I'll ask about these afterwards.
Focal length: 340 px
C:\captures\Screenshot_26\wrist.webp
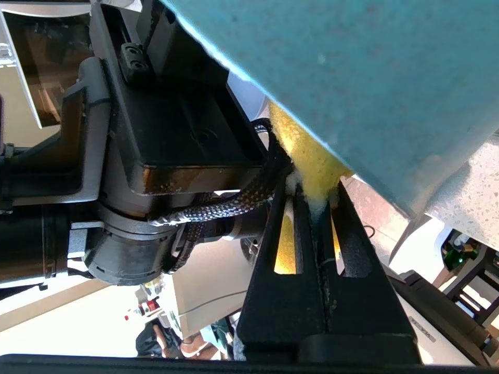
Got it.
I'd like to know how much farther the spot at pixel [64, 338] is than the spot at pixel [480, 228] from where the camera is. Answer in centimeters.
About 312 centimetres
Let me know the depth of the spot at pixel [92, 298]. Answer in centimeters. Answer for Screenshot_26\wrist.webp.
About 372 centimetres
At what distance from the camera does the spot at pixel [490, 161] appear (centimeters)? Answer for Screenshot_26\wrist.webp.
About 27 centimetres
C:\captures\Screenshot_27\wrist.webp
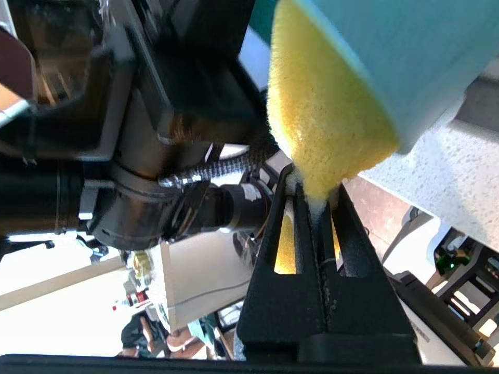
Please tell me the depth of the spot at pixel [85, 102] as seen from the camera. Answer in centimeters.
About 16 centimetres
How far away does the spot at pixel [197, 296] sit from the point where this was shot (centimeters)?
About 162 centimetres
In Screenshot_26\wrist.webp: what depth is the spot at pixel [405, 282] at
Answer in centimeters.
About 50 centimetres
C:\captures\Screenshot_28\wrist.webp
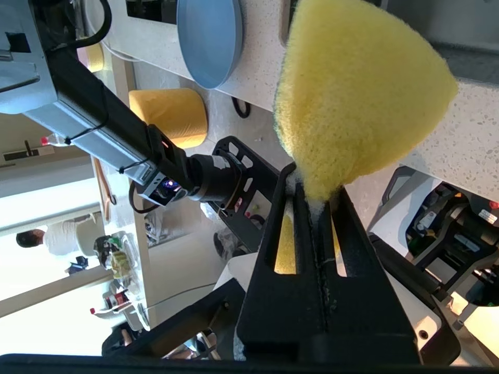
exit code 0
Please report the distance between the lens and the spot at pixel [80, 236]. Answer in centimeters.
About 345 centimetres
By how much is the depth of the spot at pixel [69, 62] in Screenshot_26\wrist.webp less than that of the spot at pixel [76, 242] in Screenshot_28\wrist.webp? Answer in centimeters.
236 centimetres
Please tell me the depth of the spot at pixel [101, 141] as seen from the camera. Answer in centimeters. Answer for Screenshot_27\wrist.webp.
About 17 centimetres
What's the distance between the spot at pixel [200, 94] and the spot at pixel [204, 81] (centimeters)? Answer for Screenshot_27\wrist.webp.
About 1 centimetre
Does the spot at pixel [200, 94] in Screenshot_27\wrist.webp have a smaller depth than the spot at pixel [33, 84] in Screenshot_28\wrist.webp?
Yes
